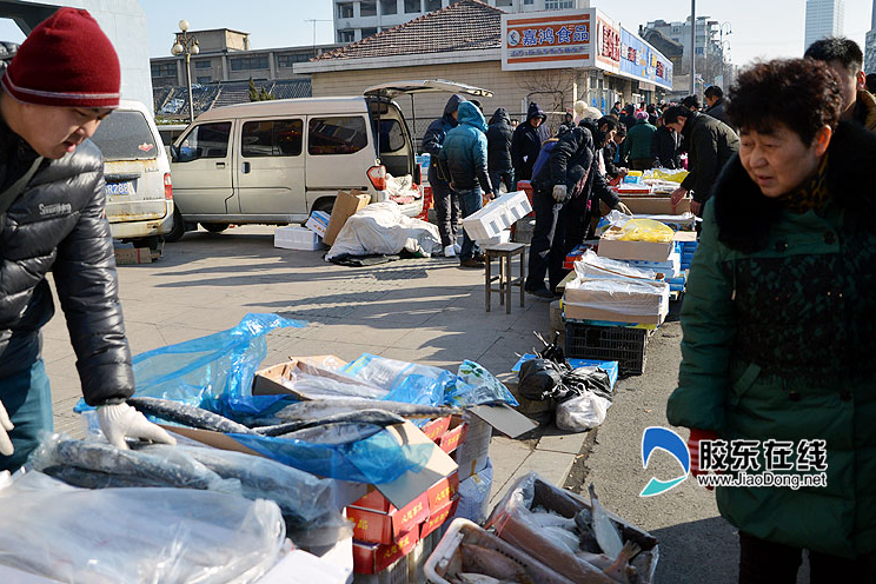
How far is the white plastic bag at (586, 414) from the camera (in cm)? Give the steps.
Edge pixels: (555, 421), (611, 402)
Real size ≈ 35.5 cm
Size in pixels = √((611 − 555)² + (421 − 402)²) = 59 px
Focal length ≈ 770 px
Depth = focal length × real size ÷ size in pixels = 770 × 35.5 ÷ 59 = 463.3 cm
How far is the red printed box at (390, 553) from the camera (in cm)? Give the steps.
Edge pixels: (353, 555), (419, 540)
Real size ≈ 20.7 cm
Size in pixels = √((419 − 353)² + (555 − 540)²) = 68 px
Depth = focal length × real size ÷ size in pixels = 770 × 20.7 ÷ 68 = 234.4 cm
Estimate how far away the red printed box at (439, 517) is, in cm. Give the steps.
Edge pixels: (458, 496), (420, 537)
Real size ≈ 18.6 cm
Size in pixels = √((458 − 420)² + (537 − 496)²) = 56 px
Depth = focal length × real size ÷ size in pixels = 770 × 18.6 ÷ 56 = 255.8 cm
